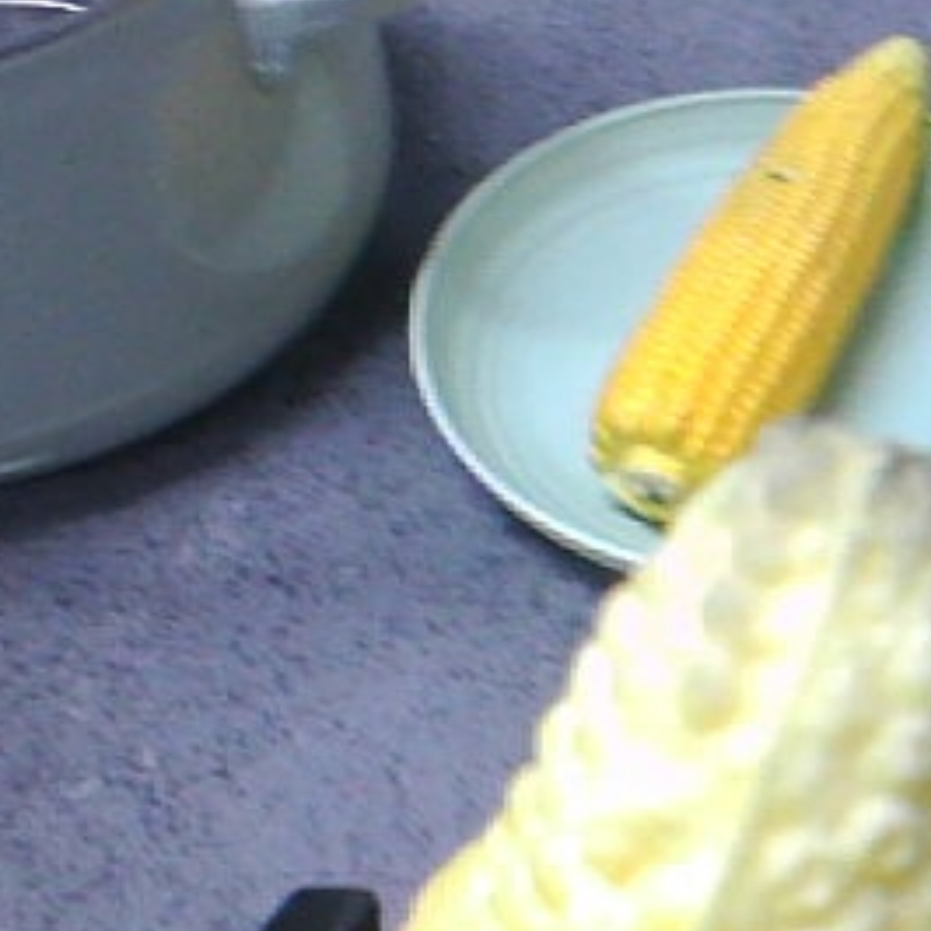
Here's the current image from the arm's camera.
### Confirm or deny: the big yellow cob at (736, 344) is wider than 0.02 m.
Yes

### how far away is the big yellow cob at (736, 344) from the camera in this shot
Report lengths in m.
It's roughly 0.451 m from the lens.

